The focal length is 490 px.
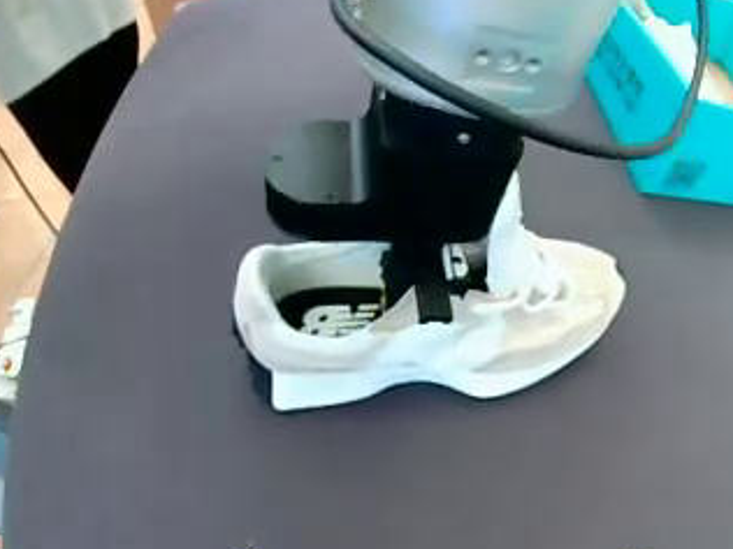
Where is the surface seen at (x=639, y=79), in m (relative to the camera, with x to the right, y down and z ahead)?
(0.275, -0.229, 0.442)

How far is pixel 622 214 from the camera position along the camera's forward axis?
0.445 meters

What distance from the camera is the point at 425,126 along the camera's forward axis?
195mm

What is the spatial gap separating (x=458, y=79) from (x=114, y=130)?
587 mm

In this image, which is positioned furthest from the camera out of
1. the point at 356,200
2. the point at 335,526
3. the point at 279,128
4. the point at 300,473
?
the point at 279,128

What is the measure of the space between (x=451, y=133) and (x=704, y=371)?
0.327 meters

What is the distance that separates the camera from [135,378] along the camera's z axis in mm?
385

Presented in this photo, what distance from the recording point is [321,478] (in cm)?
32.7

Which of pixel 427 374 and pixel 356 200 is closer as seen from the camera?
pixel 356 200

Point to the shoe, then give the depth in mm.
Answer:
[539,318], 316 mm

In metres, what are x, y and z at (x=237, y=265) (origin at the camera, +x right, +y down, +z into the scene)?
(-0.117, -0.012, 0.438)

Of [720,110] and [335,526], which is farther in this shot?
[720,110]

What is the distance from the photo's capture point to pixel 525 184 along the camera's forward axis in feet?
1.542

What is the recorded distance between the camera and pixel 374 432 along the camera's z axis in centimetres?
34.3

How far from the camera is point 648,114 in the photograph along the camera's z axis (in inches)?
16.98

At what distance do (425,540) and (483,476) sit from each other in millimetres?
63

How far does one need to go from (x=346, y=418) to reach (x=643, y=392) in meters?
0.240

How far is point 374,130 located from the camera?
0.229m
